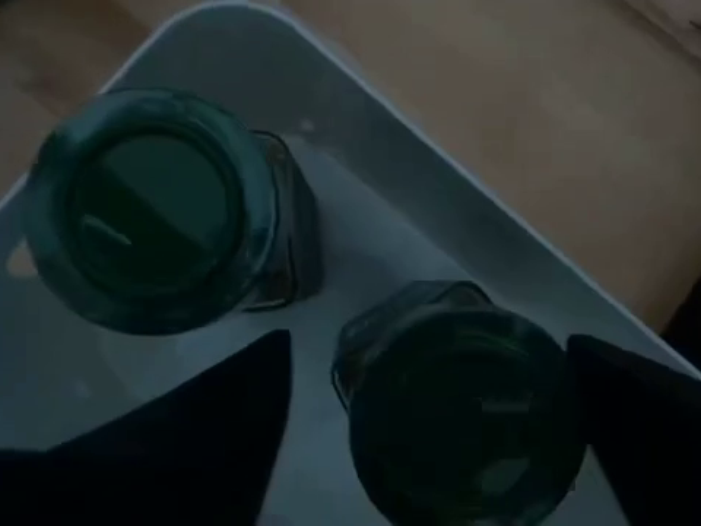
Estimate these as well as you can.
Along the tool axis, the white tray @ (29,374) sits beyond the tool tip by 61 mm.
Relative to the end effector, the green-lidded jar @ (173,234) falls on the left.
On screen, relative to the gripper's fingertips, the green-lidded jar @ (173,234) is higher.
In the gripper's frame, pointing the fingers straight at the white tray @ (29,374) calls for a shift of 153 mm left and 50 mm down.
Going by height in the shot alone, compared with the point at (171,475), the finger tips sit higher.
